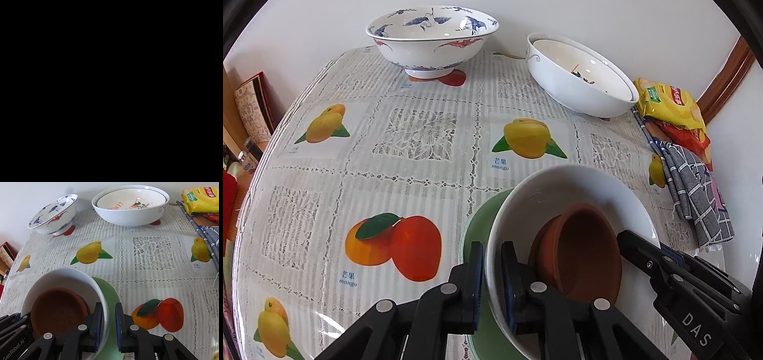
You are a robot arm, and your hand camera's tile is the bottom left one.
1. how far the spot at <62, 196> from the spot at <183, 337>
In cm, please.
It comes to 50.0 cm.
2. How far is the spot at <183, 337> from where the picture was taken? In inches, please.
Roughly 4.6 in from the viewpoint.
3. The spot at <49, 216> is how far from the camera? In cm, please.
Roughly 33.5 cm from the viewpoint.
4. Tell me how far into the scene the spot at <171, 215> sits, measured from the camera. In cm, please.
Looks like 25.9 cm.
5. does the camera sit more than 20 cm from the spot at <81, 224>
Yes
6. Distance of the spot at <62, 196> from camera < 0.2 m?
No
